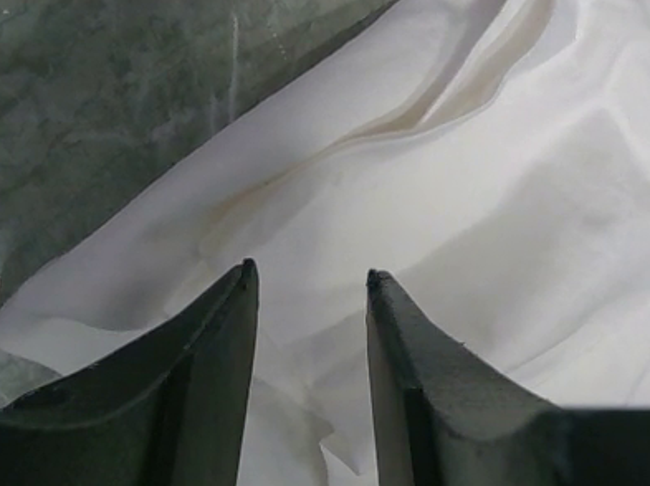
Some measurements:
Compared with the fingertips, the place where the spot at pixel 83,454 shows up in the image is lower.
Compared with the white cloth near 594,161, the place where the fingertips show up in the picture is lower.
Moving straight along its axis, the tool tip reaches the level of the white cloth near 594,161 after 7.5 centimetres.
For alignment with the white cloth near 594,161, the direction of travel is right.
